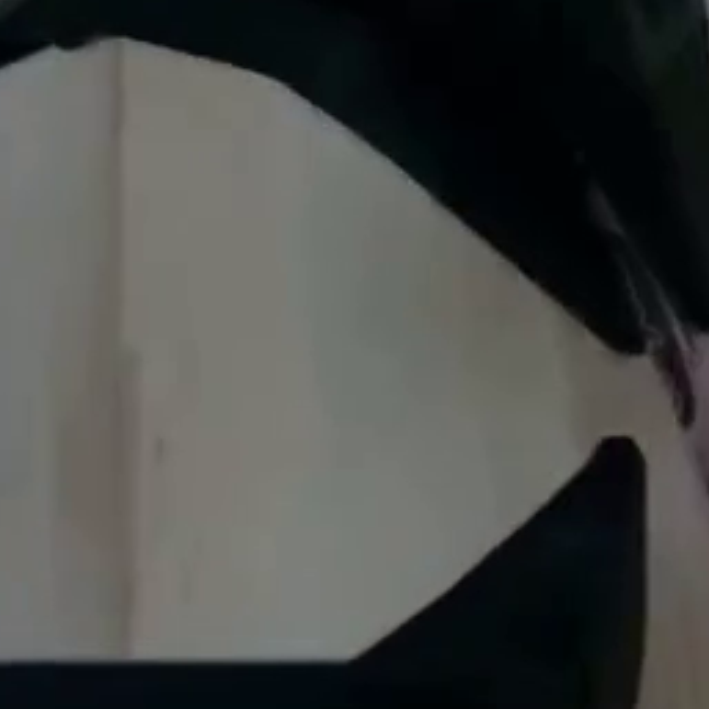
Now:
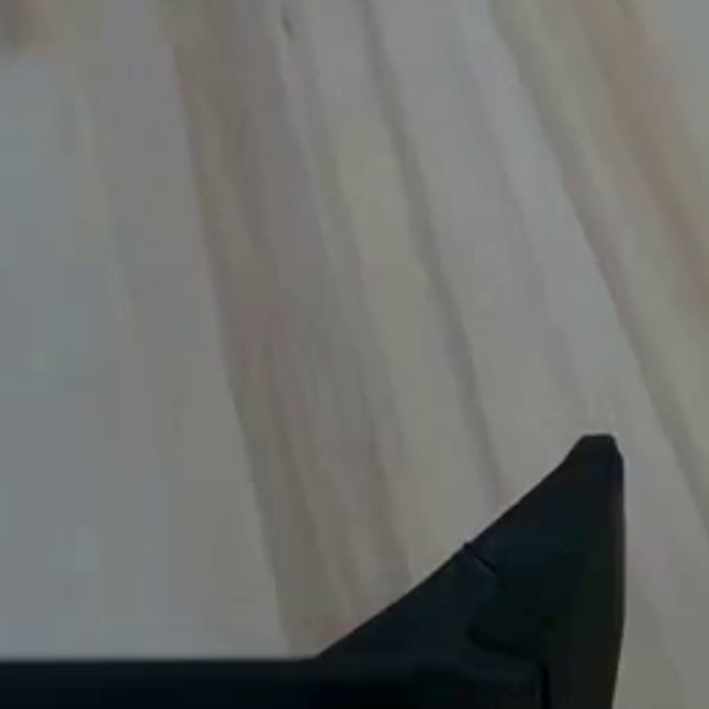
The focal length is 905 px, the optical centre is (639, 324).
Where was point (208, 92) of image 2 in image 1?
hidden
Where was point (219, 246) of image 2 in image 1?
hidden
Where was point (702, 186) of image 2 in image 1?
out of view
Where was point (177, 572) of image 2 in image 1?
hidden
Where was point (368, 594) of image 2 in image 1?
out of view
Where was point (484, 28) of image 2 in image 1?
out of view
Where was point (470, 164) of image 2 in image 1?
out of view
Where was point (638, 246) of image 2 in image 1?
out of view
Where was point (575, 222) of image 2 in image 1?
out of view
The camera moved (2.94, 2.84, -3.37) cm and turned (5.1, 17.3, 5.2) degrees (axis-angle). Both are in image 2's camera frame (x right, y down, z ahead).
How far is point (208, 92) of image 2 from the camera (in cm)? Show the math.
Same point in image 1: hidden, so can't triangulate
Depth by eye ≈ 22.5 cm
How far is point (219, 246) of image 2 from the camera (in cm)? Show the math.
Same point in image 1: hidden, so can't triangulate
Depth by eye ≈ 21.1 cm
